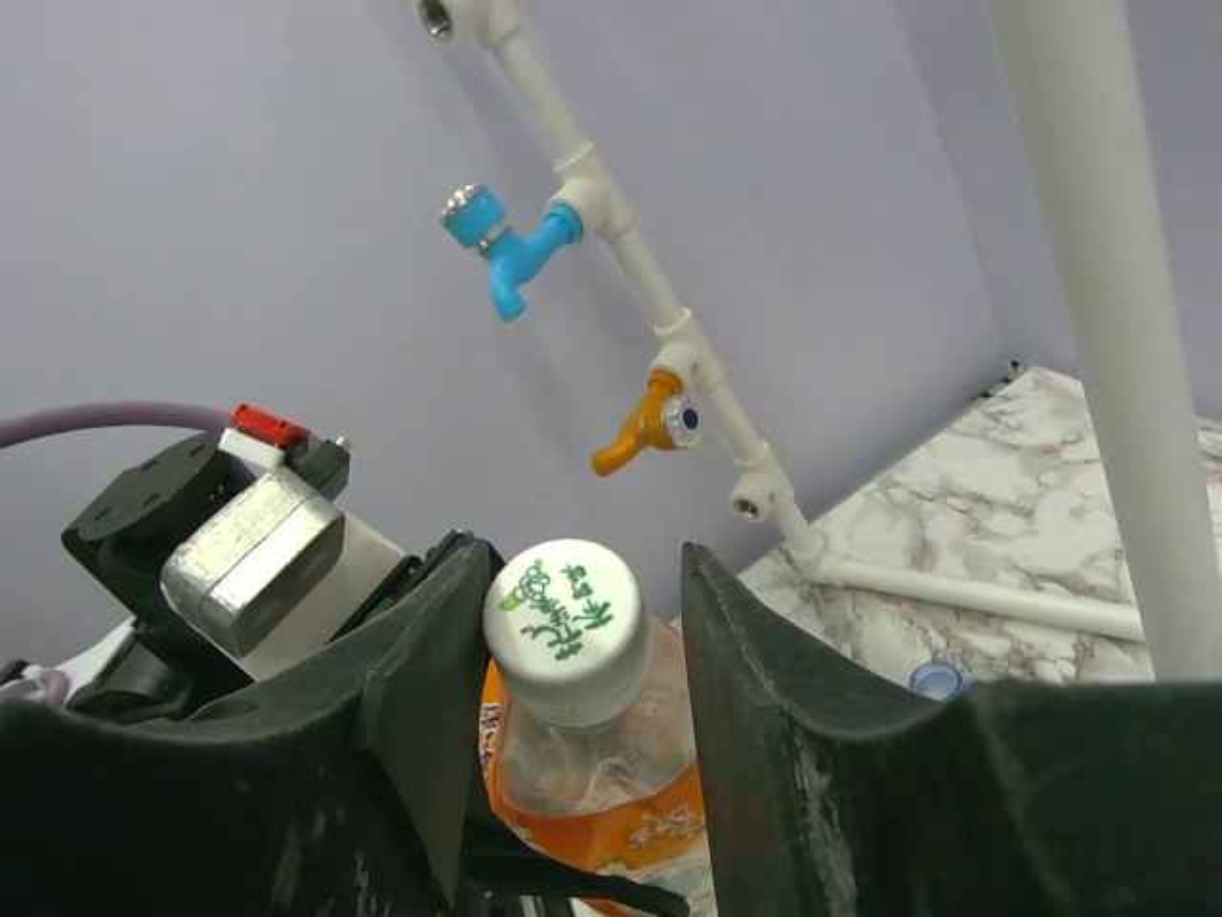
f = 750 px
> Plotting raw top-origin pixel (x, y) centers on a standard y-up chart, which point sits nearer the chart's top, the white pipe at (1066, 48) or the white cap at (566, 625)?
The white cap.
> Which word wrongly describes where the white pipe at (1066, 48) is relative to the white cap at (566, 625), left or right?
Left.
> Suppose the picture is spun 180°: on which side of the white pipe at (1066, 48) does the white cap at (566, 625) land, left or right?
Right.
